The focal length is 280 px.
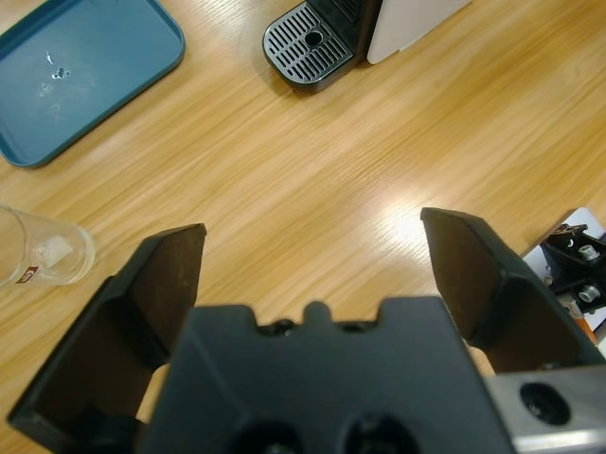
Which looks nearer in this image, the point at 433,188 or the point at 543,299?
the point at 543,299

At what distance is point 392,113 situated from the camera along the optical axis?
325 mm

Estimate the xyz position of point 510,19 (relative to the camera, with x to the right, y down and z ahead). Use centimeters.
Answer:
(25.2, -28.3, 34.1)

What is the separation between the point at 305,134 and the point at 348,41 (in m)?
0.105

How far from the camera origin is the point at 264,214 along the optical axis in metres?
0.310

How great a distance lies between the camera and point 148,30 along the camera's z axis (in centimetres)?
32.1

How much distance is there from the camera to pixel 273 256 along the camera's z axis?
1.006 feet

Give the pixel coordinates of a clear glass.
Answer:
[38, 253]

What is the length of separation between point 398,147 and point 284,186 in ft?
0.452

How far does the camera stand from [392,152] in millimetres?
321

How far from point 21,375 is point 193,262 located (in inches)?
13.32

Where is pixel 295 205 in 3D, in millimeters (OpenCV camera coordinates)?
(-15, -44, 312)

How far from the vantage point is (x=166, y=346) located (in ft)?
0.289

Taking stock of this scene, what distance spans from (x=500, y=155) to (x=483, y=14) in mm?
183

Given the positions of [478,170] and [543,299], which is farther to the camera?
[478,170]

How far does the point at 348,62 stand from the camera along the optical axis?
1.000ft

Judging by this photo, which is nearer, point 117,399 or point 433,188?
point 117,399

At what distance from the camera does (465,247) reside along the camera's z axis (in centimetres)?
9.2
